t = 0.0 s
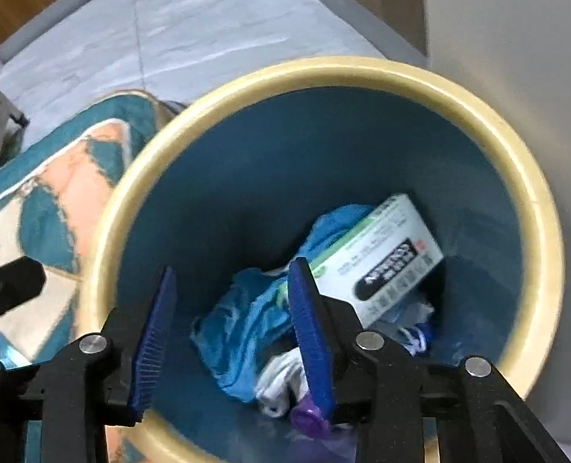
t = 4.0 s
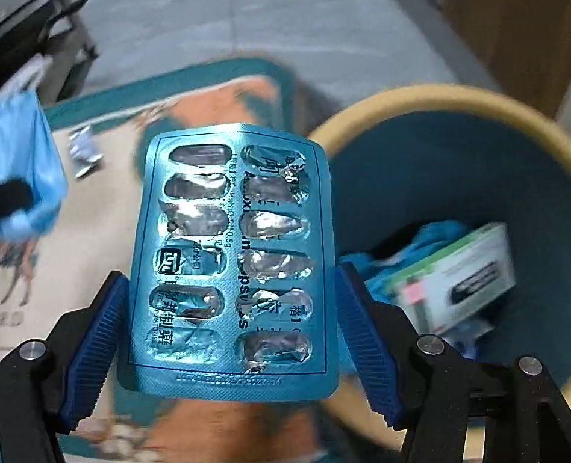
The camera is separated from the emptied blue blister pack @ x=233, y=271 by 0.11 m.
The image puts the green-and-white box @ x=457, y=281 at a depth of 0.32 m.
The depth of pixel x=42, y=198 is 0.16 m.
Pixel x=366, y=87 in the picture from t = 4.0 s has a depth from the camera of 0.65 m.
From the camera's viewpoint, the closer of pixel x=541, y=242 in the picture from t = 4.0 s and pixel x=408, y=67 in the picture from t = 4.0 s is pixel x=541, y=242 in the picture from t = 4.0 s.
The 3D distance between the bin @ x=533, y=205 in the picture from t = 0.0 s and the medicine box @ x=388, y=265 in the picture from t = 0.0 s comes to 0.16 m.
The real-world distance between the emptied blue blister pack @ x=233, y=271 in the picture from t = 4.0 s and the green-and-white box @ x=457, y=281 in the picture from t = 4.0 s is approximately 0.27 m.
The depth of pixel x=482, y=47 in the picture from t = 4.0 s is 0.49 m.
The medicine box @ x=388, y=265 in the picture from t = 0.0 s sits 0.30 m from the camera.
